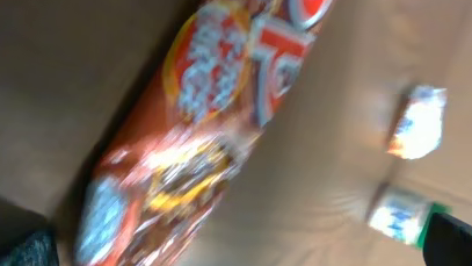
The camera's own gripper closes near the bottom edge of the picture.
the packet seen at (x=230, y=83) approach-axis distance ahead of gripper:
1.1 inches.
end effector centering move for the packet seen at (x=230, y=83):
0.0 inches right, then 1.4 inches up.
